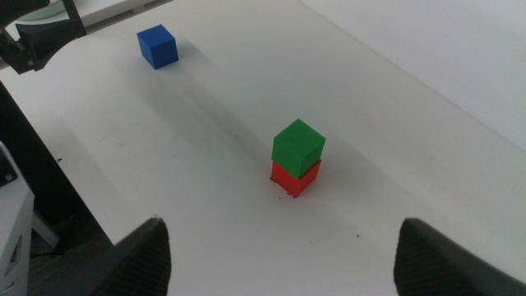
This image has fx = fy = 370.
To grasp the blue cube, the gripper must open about 0.067 meters.
